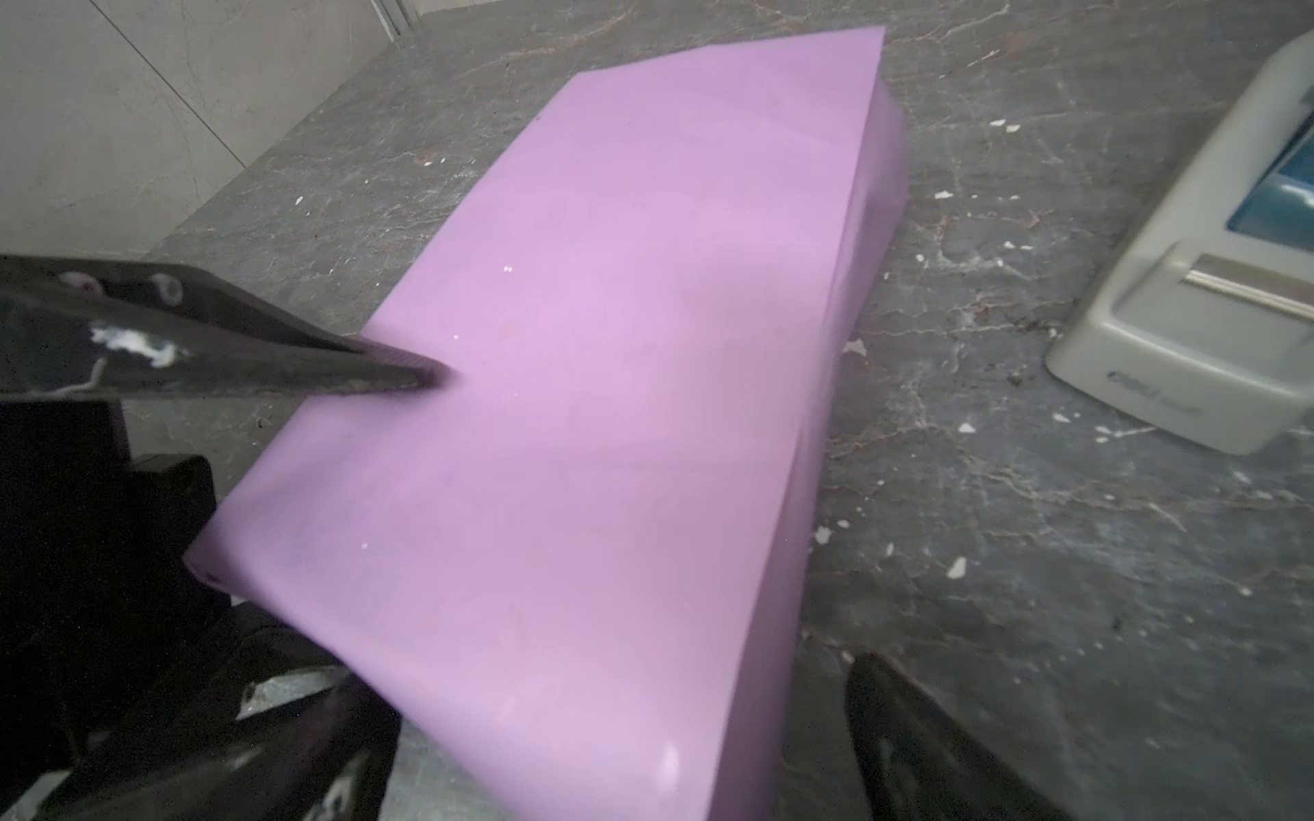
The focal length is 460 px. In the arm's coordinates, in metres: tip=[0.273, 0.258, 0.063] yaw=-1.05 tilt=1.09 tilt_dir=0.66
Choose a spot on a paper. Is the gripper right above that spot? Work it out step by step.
Paper: at (531, 537)
Spot straight below the gripper: (624, 673)
Offset right in the image ≈ -0.011 m
Offset up in the image ≈ 0.018 m
Image right, in the arm's axes = (cos(yaw), sin(yaw)) = (cos(-1.05), sin(-1.05)) = (0.498, -0.867)
Image up, in the arm's axes = (-sin(yaw), cos(yaw)) = (0.867, 0.498)
Move = offset right × image right + offset up × image up = -0.011 × (0.498, -0.867) + 0.018 × (0.867, 0.498) = (0.010, 0.019) m
Target = tip + move = (0.273, 0.258) + (0.010, 0.019) = (0.283, 0.277) m
Length of the move = √(0.010² + 0.019²) = 0.021 m
Lined up (within 0.02 m)? 0.021 ≥ 0.02, so no
